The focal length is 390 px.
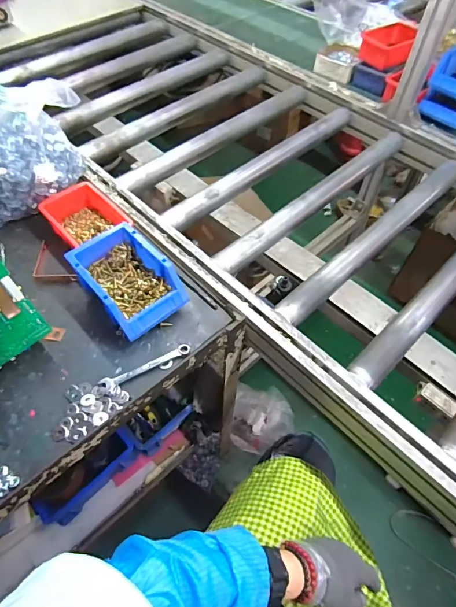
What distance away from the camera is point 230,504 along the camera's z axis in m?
0.59

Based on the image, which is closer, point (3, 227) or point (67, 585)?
point (67, 585)

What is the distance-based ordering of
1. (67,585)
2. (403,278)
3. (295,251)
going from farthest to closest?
(403,278), (295,251), (67,585)

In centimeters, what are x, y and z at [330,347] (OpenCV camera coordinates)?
(36.9, 16.0, 138.9)

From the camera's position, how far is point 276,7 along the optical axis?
47.93 inches

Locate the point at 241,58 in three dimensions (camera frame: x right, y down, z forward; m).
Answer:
(0.039, -0.730, 1.144)

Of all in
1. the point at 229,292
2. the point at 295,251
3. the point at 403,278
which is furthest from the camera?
the point at 403,278

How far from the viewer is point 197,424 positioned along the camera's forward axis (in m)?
0.82

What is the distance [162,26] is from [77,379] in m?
1.25

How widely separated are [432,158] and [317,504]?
792 millimetres

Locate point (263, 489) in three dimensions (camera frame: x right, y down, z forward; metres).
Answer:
(0.054, 0.289, 0.596)

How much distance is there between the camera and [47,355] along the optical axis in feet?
1.77

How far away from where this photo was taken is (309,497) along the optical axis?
0.59 meters

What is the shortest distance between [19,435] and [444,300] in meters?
0.66

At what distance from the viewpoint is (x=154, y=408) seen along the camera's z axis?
2.754 feet

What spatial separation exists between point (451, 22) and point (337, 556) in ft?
3.93

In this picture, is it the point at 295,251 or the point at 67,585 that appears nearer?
the point at 67,585

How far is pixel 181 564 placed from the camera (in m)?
0.37

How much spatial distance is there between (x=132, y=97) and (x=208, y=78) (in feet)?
0.89

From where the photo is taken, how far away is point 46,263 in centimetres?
63.6

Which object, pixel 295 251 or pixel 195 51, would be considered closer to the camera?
pixel 295 251

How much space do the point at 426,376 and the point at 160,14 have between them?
53.10 inches

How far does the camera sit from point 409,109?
34.36 inches
